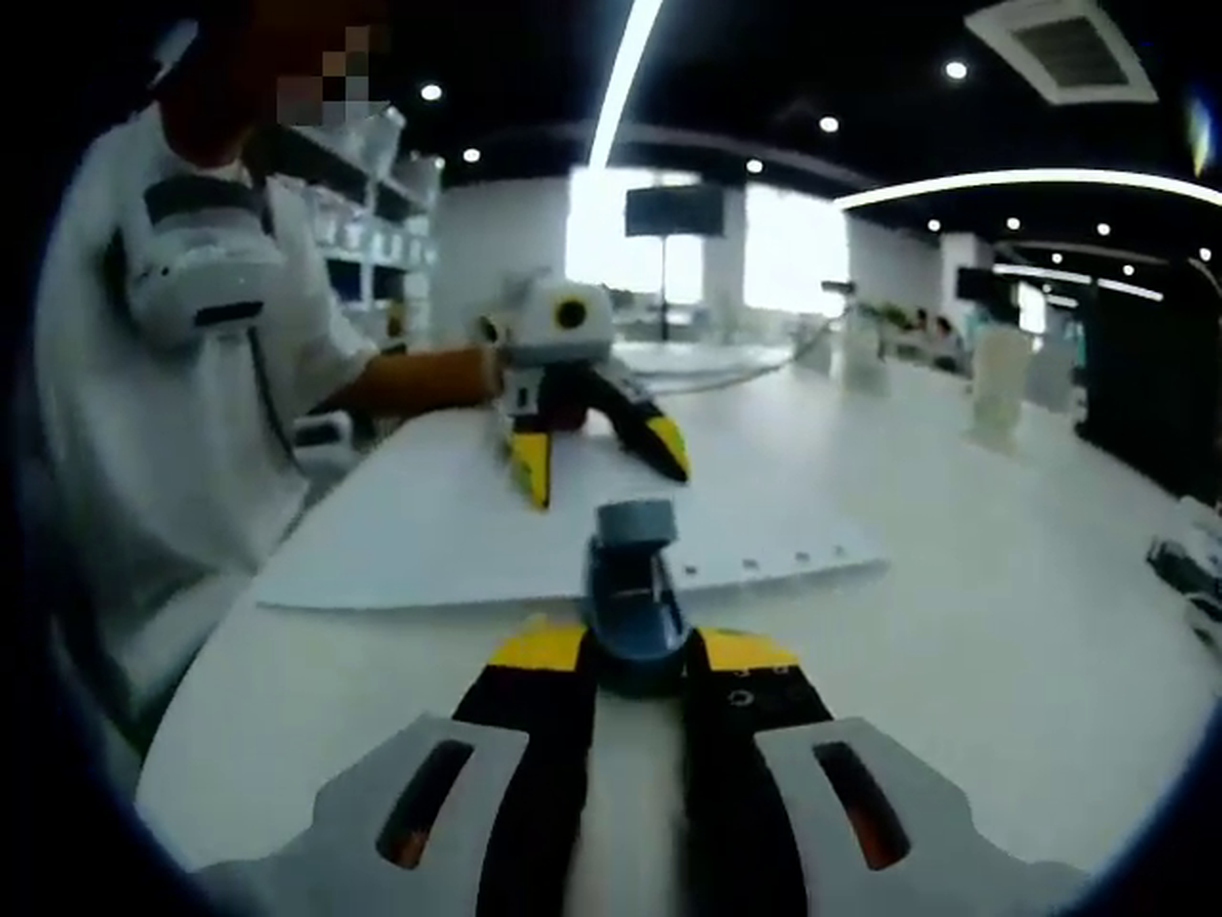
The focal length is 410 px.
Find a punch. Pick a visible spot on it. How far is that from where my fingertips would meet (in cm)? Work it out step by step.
Where the fingertips would meet: pixel (668, 611), depth ≈ 12.8 cm
Punch: pixel (636, 608), depth ≈ 11.8 cm
Forward = object depth − fingertip depth = 11.8 − 12.8 = -1.0 cm
Right of the fingertips ≈ -1.1 cm
Down from the fingertips ≈ -0.5 cm
Distance = √(forward² + right² + down²) = √((-1.0)² + (-1.1)² + (-0.5)²) = 1.6 cm
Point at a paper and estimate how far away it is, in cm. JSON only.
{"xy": [495, 539], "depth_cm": 18.8}
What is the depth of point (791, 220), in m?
4.521
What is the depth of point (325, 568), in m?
0.151
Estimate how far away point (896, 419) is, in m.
0.412
